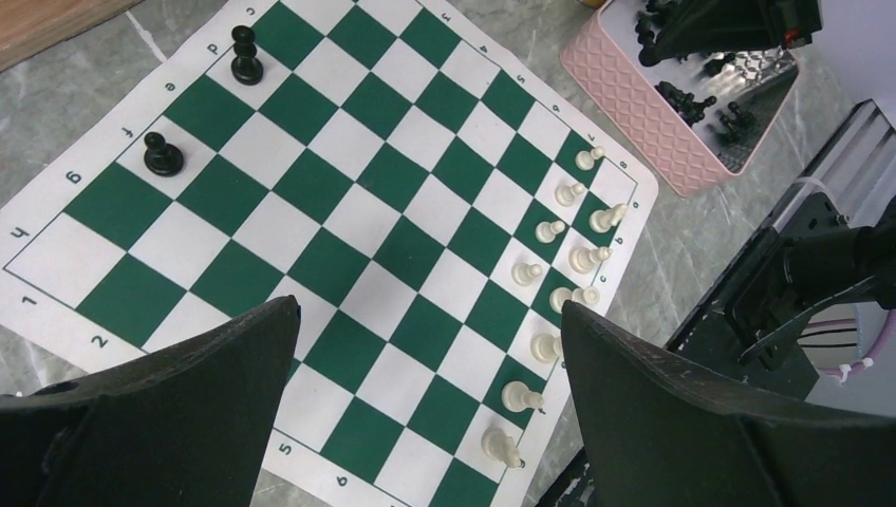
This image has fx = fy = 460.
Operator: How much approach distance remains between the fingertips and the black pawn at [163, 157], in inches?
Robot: 4.5 inches
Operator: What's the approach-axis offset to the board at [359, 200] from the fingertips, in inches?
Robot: 5.2 inches
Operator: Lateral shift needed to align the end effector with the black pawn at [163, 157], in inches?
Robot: left: 5.9 inches
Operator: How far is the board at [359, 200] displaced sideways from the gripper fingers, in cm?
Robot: left: 5.1 centimeters
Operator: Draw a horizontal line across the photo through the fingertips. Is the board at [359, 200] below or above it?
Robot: above
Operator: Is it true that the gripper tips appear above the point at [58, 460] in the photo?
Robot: yes
